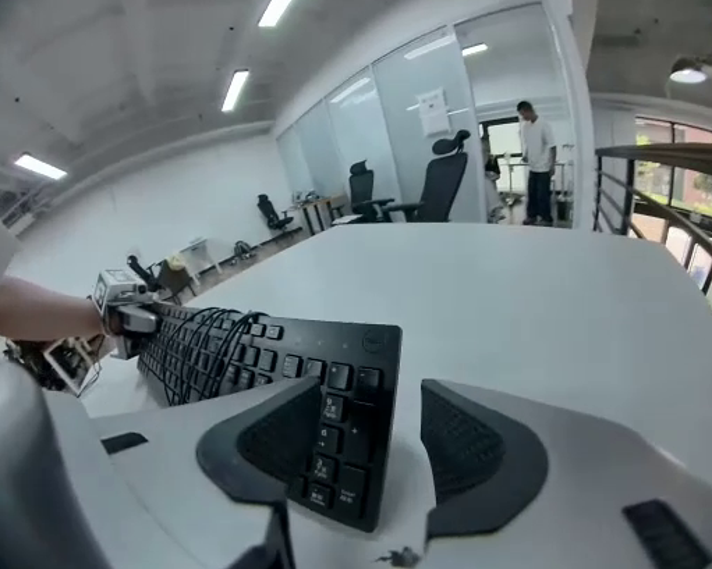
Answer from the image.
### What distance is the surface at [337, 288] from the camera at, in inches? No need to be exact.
About 15 inches.

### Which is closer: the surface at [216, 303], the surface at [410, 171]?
The surface at [216, 303].

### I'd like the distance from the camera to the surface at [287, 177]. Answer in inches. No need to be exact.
About 183 inches.

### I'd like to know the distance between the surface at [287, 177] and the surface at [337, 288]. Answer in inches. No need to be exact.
About 207 inches.

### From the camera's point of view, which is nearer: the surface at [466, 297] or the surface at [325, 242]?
The surface at [466, 297].

